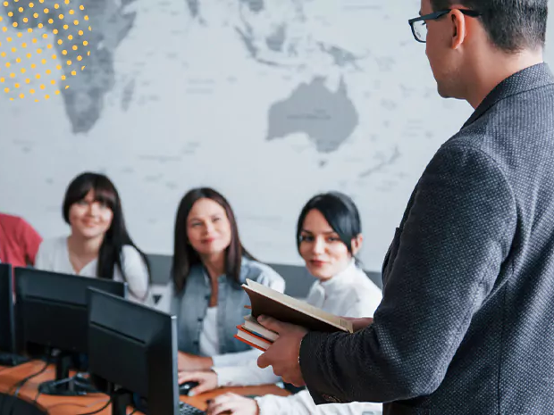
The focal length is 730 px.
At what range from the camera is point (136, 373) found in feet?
6.56

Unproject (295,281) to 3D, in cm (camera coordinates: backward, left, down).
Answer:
(-376, -9, 38)

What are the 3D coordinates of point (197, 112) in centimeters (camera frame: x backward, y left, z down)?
(-388, 42, -50)

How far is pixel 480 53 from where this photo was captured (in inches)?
41.0

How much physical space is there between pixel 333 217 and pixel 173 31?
176 cm

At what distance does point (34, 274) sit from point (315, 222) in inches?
38.9

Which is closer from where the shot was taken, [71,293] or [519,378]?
[519,378]

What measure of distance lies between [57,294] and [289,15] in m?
1.94

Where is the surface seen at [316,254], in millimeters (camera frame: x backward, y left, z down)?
(-2629, -142, 169)

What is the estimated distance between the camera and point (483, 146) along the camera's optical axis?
955 millimetres

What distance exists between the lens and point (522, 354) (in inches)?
39.2

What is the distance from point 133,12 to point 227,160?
37.6 inches

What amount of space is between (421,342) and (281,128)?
112 inches

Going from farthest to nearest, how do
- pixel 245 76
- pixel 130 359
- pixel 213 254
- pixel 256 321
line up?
pixel 245 76, pixel 213 254, pixel 130 359, pixel 256 321

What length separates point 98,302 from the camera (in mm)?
2125

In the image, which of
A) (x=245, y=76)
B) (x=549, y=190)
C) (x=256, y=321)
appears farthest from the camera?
(x=245, y=76)

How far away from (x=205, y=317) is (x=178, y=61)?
62.7 inches

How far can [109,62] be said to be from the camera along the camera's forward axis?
3.99 metres

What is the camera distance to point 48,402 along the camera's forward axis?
93.2 inches

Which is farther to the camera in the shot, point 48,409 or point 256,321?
point 48,409

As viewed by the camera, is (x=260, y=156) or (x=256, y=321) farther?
(x=260, y=156)

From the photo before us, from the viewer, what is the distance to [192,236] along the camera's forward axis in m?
2.88

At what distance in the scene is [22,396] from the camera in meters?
2.45
